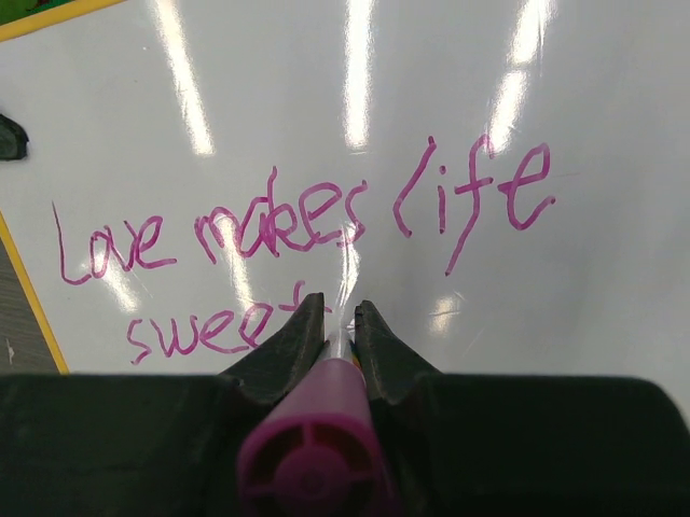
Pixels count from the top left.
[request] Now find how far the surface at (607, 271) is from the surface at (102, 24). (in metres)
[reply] ~0.236 metres
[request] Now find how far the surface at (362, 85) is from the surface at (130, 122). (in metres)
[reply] ~0.109 metres
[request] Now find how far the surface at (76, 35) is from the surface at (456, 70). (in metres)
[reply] ~0.165 metres
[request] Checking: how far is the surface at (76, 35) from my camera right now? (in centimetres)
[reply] Looks like 18.4 centimetres.
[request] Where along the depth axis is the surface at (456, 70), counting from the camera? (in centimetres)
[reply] Looks like 16.1 centimetres.
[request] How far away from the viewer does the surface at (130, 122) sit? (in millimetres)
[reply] 193 millimetres, roughly.
